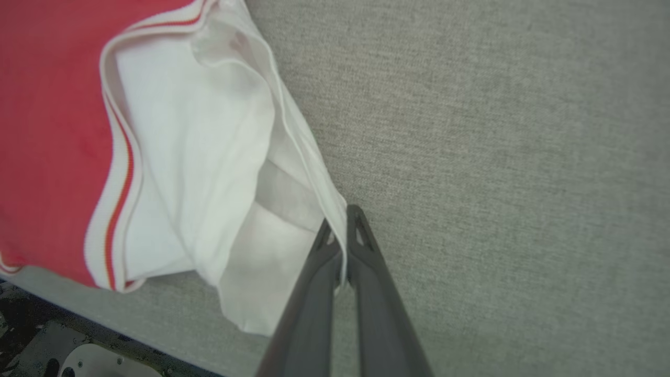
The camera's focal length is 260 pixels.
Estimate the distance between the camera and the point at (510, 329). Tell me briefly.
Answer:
About 10.8 centimeters from the camera.
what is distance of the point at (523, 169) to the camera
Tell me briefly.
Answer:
10.9 centimeters.
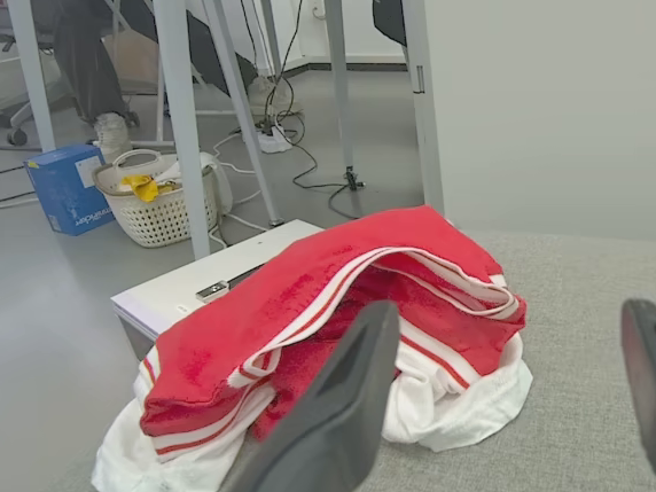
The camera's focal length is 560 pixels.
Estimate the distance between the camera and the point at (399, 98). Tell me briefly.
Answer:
About 237.3 centimeters from the camera.
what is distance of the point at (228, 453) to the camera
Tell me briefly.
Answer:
28.6 centimeters.
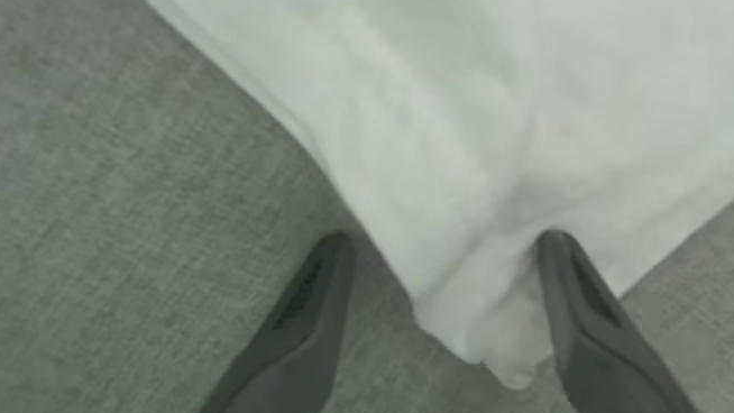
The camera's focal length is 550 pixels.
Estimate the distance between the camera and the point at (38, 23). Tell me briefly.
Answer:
About 8.8 centimeters from the camera.
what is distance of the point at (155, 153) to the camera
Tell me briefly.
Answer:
9.4 centimeters.
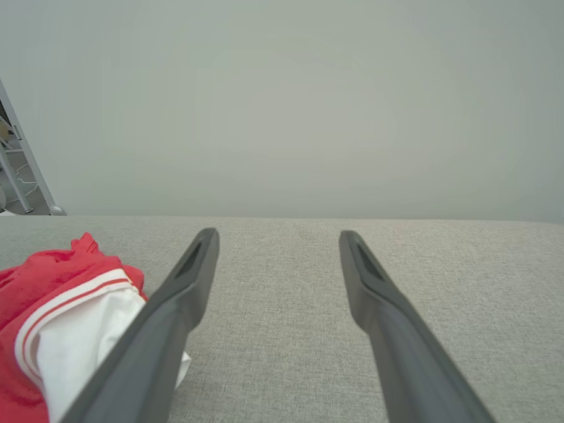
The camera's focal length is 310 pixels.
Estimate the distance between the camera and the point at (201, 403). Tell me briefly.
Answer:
About 18.7 centimeters from the camera.
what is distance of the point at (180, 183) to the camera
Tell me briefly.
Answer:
61.6 centimeters.
